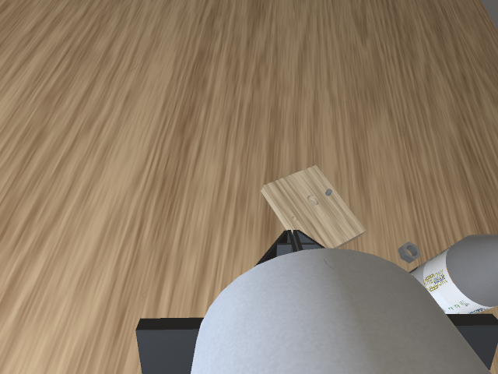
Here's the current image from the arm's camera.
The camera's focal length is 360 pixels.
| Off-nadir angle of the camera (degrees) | 36 |
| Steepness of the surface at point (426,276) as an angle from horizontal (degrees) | 90 |
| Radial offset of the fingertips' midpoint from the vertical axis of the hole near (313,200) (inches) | 6.5 |
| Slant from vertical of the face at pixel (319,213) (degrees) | 90 |
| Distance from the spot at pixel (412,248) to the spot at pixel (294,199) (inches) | 5.6 |
